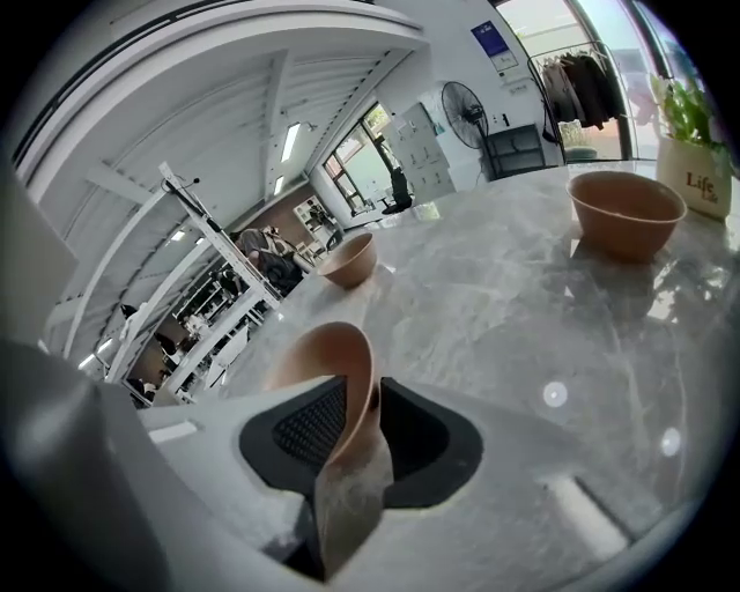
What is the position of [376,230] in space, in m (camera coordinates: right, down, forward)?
(0.030, -0.181, 0.496)

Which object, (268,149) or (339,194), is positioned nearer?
(268,149)

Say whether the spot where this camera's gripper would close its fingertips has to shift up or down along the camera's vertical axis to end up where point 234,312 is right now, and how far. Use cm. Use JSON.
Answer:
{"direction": "down", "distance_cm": 7.4}

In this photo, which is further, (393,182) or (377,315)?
(393,182)

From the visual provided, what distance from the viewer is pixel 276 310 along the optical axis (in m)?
0.472

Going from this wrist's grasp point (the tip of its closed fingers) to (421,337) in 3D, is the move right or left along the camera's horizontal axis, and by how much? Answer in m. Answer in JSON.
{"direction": "right", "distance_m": 0.057}

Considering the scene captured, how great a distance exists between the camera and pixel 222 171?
2.207 metres

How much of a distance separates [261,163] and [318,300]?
443.1 cm

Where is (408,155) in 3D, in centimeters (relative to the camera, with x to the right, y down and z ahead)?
(71.8, -230.7, 246.3)

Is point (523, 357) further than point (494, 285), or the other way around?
point (494, 285)

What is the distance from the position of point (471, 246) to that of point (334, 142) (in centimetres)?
562.9

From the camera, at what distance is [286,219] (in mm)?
5251

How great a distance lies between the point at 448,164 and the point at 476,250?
290.6 centimetres

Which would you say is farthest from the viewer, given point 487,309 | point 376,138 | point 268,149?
point 376,138

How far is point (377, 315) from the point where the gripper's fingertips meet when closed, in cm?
10.9

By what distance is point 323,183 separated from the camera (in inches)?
208.29

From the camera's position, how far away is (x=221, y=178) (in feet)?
7.761

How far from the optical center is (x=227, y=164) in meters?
2.139

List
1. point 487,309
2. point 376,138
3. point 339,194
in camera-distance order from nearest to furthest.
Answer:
point 487,309 → point 376,138 → point 339,194

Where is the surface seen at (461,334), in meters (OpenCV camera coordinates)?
(0.078, 0.034, 0.130)

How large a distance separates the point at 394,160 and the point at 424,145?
1.643 metres

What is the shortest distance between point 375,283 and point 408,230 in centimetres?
16.5

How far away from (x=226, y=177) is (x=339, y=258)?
3.978m

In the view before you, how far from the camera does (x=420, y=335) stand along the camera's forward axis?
0.504ft

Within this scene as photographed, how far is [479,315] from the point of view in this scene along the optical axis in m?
0.132

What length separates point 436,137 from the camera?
6.266 ft

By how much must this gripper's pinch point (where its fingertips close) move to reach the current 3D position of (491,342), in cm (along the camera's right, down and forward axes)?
(10.0, -1.6, 0.4)
